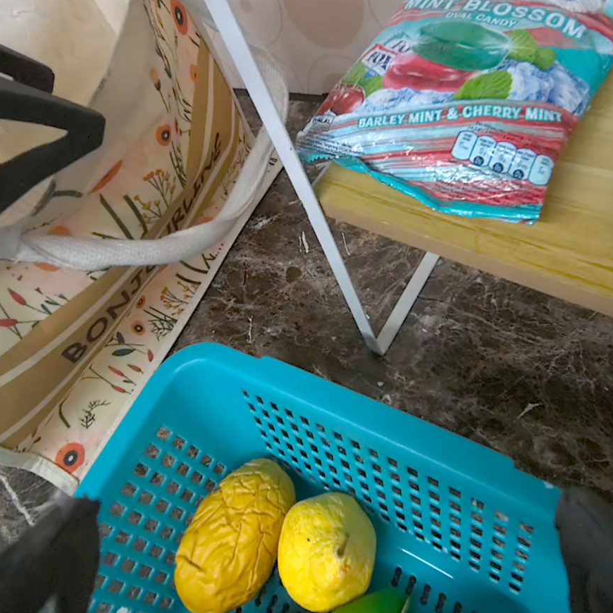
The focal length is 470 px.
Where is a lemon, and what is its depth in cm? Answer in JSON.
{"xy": [326, 547], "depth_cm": 24.6}
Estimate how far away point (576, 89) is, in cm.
20.7
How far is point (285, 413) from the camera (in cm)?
26.7
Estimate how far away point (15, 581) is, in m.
0.071
